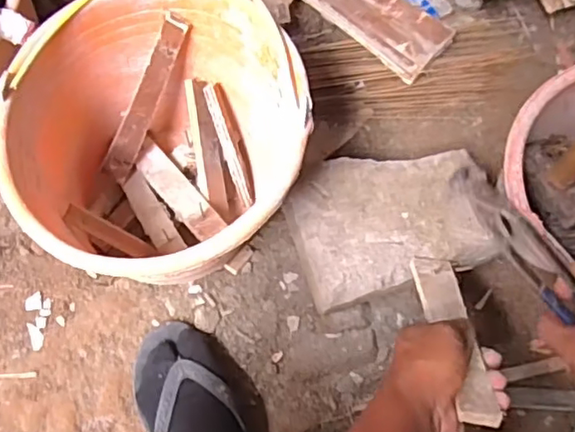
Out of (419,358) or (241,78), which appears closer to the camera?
(419,358)

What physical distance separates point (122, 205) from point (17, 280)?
16.1 centimetres

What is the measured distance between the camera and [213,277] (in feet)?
2.331

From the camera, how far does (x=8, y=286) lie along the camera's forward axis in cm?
68.0

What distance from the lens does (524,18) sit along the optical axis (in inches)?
35.32

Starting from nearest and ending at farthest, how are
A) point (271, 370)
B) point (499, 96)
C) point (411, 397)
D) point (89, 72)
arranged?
point (411, 397) → point (89, 72) → point (271, 370) → point (499, 96)

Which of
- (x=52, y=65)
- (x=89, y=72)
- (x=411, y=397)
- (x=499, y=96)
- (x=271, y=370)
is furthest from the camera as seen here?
(x=499, y=96)

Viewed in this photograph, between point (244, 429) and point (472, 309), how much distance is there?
0.326 metres

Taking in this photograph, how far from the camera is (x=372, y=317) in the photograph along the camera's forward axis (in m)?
0.744

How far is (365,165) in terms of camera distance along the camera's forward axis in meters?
0.675

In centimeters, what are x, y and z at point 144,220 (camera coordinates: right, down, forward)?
(-16.9, 0.5, 66.6)

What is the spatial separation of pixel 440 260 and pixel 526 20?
1.494ft

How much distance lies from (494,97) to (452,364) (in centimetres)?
47.8

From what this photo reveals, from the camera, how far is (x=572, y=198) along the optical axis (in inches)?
27.65

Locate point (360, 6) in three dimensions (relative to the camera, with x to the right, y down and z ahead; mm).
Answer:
(94, -285, 804)

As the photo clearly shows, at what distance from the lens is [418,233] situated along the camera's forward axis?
2.142 ft

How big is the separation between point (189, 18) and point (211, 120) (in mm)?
117

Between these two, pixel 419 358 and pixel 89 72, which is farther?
pixel 89 72

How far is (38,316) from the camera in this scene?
671 millimetres

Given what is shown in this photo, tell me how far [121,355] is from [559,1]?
733 mm

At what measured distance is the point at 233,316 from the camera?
709 millimetres

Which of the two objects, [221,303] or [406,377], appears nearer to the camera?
[406,377]

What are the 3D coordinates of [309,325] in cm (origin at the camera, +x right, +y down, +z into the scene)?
(2.3, 13.2, 72.2)
